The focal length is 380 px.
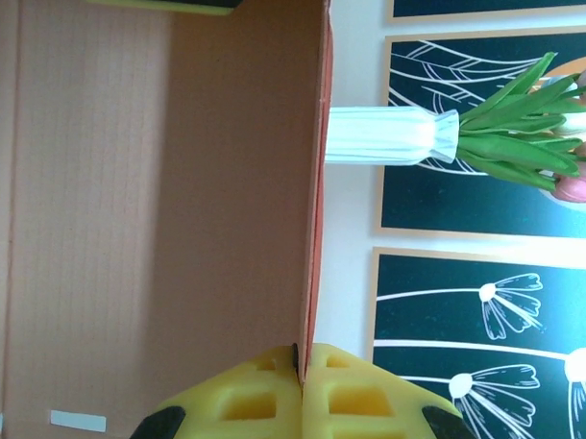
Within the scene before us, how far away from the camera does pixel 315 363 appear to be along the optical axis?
0.078m

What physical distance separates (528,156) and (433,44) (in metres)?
0.354

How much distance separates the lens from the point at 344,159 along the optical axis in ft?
1.309

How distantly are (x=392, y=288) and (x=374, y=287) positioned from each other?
0.029 meters

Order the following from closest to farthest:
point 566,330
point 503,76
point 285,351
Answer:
point 285,351 < point 566,330 < point 503,76

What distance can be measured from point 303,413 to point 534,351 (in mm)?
631

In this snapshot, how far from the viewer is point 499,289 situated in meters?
0.571

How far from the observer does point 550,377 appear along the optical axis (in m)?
0.548

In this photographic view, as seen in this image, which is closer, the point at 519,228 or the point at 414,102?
the point at 519,228

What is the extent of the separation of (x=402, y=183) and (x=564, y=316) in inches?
11.98

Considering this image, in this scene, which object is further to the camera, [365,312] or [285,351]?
[365,312]

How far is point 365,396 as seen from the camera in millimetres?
70

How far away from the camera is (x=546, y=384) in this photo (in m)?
0.549

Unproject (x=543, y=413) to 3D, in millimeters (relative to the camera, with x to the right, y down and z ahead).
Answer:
(368, 285, 547)

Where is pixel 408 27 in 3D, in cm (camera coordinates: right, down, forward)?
(19.0, -31.5, 62.4)

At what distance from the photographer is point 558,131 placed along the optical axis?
0.353 metres

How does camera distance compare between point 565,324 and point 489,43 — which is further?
point 489,43

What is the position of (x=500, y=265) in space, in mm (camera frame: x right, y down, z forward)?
(315, 70, 572)

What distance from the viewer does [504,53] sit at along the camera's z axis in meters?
0.589

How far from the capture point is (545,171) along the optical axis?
37.1 cm

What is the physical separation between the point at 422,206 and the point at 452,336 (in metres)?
0.208

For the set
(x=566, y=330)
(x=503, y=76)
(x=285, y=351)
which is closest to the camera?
(x=285, y=351)
